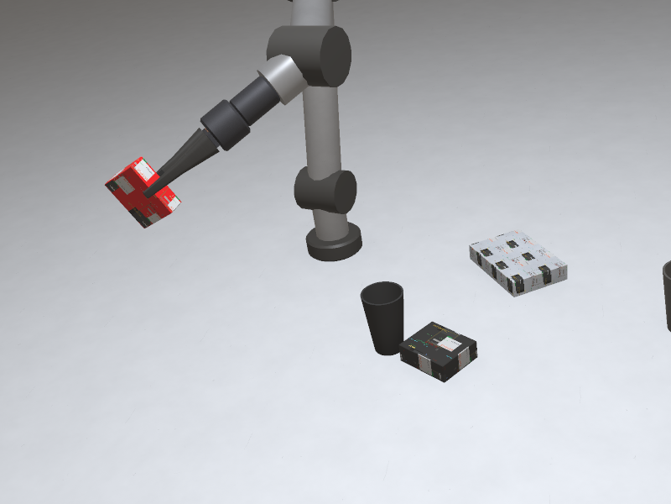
For the log: distance between the spot at (407, 239) and the box at pixel (517, 263)?
=> 0.26 m
Distance of the cup at pixel (384, 316) from the lens?
=> 1.21 m
So is the box at pixel (517, 263) further from the camera than 1 m, would you say? (Y/N)
=> Y
Does the spot at (184, 431) lie farther from the camera than the spot at (115, 167)? (Y/N)
=> N
Which of the spot at (361, 199) and the spot at (347, 126) is at the greater distance from the camera?
=> the spot at (347, 126)
Can you tell how far the spot at (317, 105) is from the camera?
=> 1.44 m
What depth would a depth sensor at the camera report for the spot at (259, 321)?
=> 1.40 m
